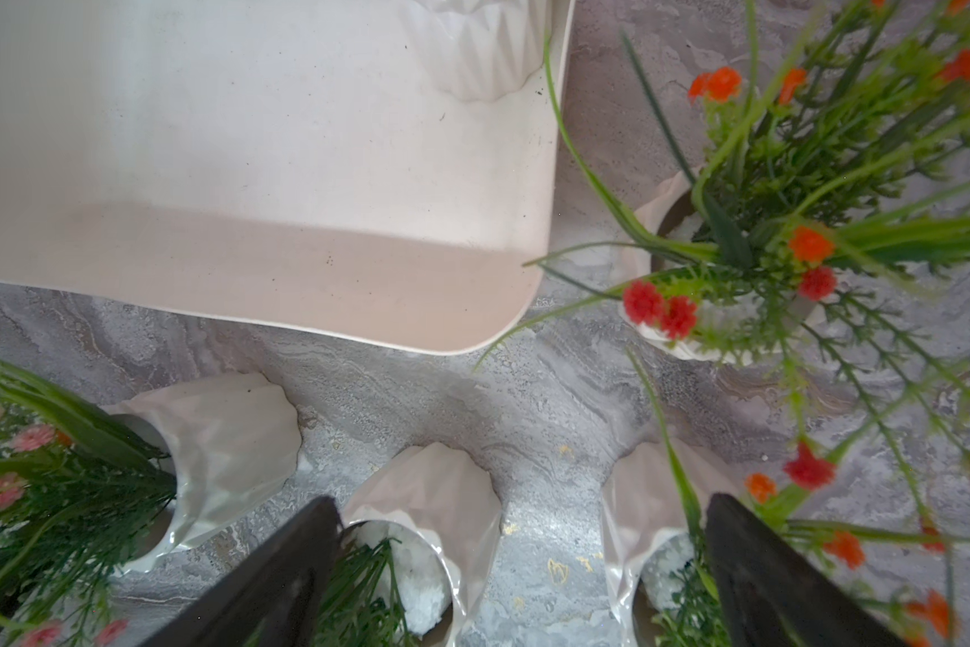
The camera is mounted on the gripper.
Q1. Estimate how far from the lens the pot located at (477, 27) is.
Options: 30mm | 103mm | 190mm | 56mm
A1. 190mm

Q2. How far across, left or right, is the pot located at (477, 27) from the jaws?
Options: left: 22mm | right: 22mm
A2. left: 22mm

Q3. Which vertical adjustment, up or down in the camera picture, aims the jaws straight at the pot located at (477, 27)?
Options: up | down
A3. up

